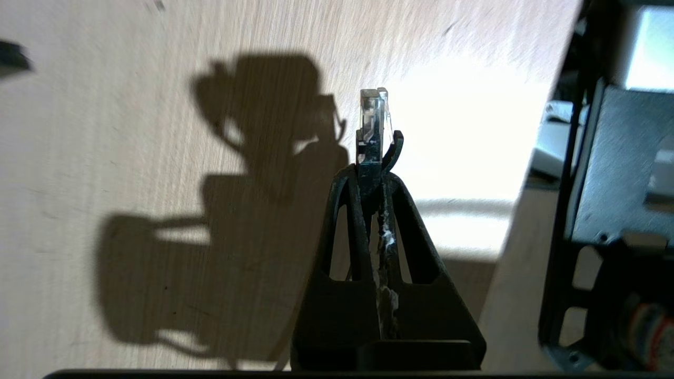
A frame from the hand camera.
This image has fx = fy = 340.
Input: Determine whether pixel (277, 326) or pixel (546, 51) is closer to the camera.
Output: Pixel (546, 51)
Input: the depth at pixel (192, 186)?
Output: Approx. 22.1 centimeters
Input: Is pixel (144, 210) less than 38 centimeters away from where the picture was taken? Yes or no?
Output: Yes
Input: How far apart, point to point, are pixel (78, 164) and pixel (342, 150)?
Output: Approx. 17.6 centimeters
Input: From this vantage point, how far off is pixel (78, 164)?
Output: Approx. 22.6 centimeters
